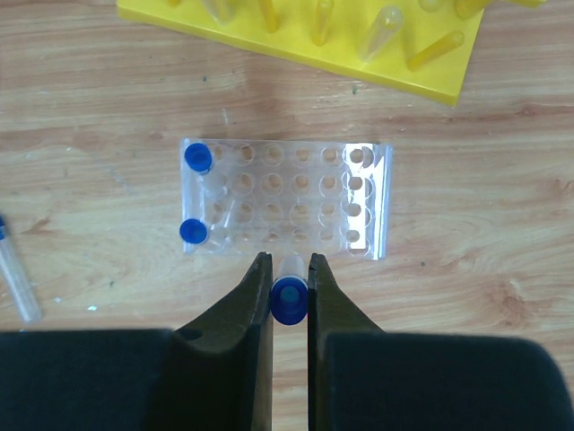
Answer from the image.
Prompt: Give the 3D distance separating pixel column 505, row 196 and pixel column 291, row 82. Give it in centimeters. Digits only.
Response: 17

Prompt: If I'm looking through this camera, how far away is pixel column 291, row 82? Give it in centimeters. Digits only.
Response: 27

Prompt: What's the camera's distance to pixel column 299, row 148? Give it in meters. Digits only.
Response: 0.27

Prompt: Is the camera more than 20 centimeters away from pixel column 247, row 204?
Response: Yep.

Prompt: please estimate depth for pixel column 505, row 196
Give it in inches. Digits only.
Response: 11

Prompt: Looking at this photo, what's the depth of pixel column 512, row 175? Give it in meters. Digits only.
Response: 0.27

